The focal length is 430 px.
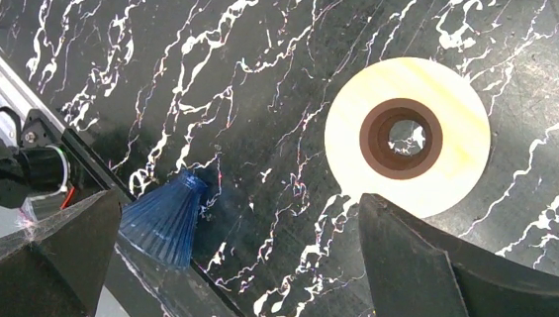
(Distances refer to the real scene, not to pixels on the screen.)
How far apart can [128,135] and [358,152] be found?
288 millimetres

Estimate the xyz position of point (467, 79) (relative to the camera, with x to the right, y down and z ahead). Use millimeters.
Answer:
(139, -58, 323)

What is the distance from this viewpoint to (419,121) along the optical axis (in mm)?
334

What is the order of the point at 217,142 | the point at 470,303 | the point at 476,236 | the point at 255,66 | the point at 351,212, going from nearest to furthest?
the point at 470,303
the point at 476,236
the point at 351,212
the point at 255,66
the point at 217,142

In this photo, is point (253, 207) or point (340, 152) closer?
point (340, 152)

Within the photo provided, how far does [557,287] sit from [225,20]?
15.71 inches

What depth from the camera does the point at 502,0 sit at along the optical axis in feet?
1.013

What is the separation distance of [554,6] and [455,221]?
0.164 m

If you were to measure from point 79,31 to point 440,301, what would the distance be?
0.558 meters

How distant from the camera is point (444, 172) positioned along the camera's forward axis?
1.019 ft

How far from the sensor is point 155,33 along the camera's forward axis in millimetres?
465

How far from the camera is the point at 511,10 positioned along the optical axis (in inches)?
12.07

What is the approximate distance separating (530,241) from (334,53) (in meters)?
0.206

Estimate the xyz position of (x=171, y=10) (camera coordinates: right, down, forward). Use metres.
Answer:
(-0.116, -0.159, 0.453)

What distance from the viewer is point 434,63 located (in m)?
0.308

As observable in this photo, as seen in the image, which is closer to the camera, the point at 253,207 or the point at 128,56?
the point at 253,207

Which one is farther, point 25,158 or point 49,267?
point 25,158

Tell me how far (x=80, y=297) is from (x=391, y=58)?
0.273m

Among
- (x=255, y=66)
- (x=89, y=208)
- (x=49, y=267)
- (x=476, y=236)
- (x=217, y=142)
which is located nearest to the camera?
(x=49, y=267)

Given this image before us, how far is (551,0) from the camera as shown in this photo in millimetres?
295

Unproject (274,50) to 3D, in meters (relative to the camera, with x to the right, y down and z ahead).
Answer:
(-0.005, -0.101, 0.398)

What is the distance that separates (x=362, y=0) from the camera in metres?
0.355

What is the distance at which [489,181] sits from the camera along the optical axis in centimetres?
32.1
